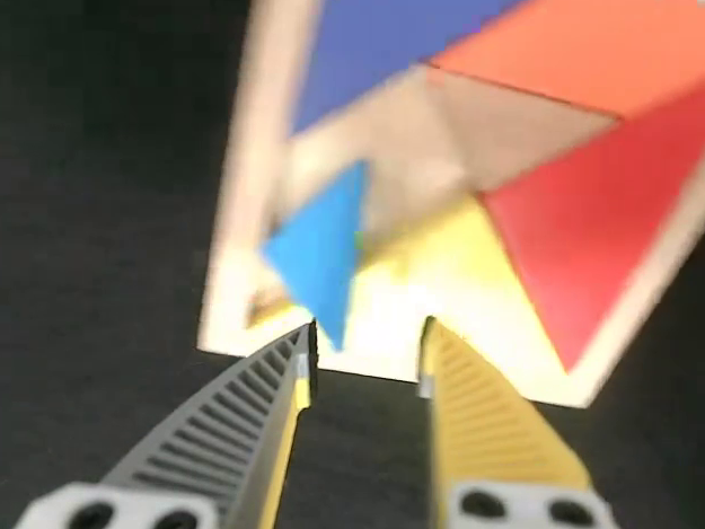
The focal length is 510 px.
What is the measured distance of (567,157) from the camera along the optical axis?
12.7 centimetres

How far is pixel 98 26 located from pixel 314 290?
7.8 centimetres

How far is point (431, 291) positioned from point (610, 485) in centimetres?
11.6

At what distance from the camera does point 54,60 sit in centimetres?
11.6

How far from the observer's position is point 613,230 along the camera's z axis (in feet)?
0.450

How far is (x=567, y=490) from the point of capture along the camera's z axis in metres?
0.076

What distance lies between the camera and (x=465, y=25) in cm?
11.1

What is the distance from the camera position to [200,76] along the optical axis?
0.391 ft

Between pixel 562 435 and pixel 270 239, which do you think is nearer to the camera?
pixel 270 239

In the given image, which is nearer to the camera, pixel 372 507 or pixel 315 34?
pixel 315 34

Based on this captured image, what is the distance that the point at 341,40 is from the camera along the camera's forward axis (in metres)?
0.111

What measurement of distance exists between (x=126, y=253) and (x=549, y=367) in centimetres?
12.9

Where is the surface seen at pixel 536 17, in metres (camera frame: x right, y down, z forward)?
(0.039, -0.053, 0.111)

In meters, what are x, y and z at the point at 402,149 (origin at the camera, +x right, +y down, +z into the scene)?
(0.012, -0.028, 0.124)

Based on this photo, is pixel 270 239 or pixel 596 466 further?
pixel 596 466

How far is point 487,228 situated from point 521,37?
46 millimetres

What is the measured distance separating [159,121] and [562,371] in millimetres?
137

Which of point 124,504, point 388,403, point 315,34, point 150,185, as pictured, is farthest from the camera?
point 388,403

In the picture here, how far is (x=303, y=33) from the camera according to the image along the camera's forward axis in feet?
0.361

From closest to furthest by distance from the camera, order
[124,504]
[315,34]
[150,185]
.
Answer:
1. [124,504]
2. [315,34]
3. [150,185]

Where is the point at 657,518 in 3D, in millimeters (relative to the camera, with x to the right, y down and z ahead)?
(121, 101, 207)

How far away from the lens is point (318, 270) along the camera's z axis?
5.13 inches

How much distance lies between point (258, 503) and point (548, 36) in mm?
110
